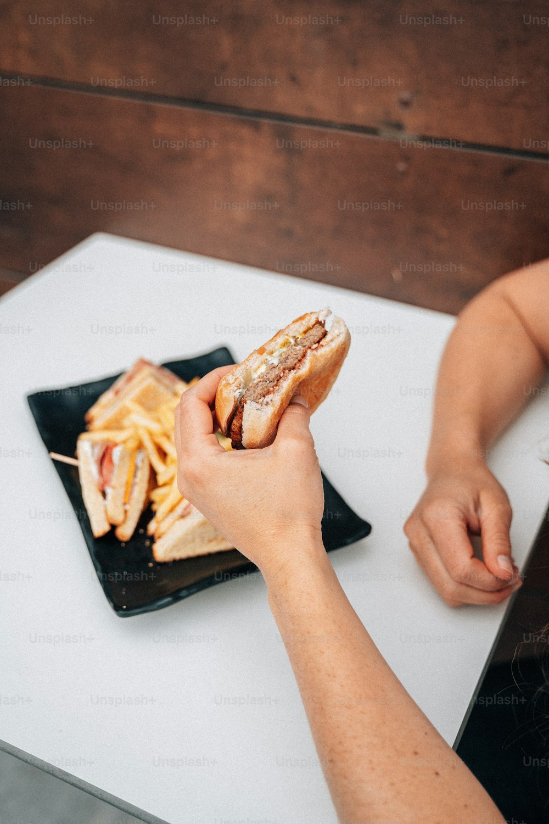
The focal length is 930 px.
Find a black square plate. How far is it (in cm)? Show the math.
Location: (136, 555)
Opposite edges: (27, 399), (252, 569)
Size in pixels = √((252 - 27)² + (569 - 399)²) = 282 px
True size ≈ 21.0 cm
Distance = focal length × true size / size in pixels = 930 × 21.0 / 282 = 69.3 cm
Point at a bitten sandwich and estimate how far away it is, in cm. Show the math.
Location: (280, 378)
Opposite edges: (222, 431), (342, 322)
Size in pixels = √((342 - 222)² + (431 - 322)²) = 162 px
True size ≈ 11.0 cm
Distance = focal length × true size / size in pixels = 930 × 11.0 / 162 = 63.1 cm
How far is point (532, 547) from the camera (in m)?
0.704
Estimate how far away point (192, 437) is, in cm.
59.0
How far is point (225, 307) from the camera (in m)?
1.010
